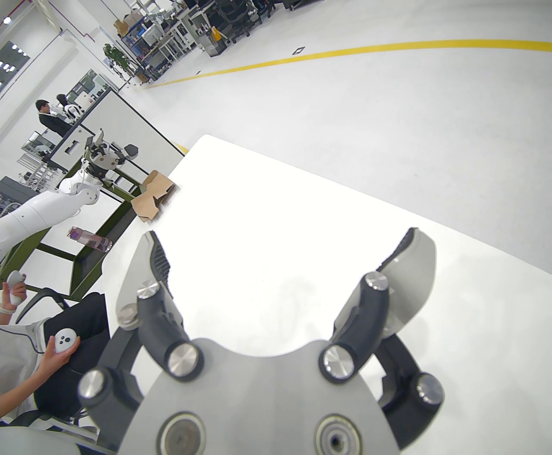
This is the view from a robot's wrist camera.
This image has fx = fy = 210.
1. am i right that the bottle located at (88,239) is further from camera than pixel (151,95)
Options: Yes | No
No
2. I'm checking: pixel (61,77) further than 1.7 m from the camera?
Options: No | Yes
Yes
3. Which lies at a shorter distance from the camera: the carton located at (155,196) or the dark green frame stand located at (86,258)?
Options: the carton | the dark green frame stand
the carton
4. Which sits further from the lens, pixel (265,39) or pixel (401,293)?
Options: pixel (401,293) | pixel (265,39)
pixel (265,39)
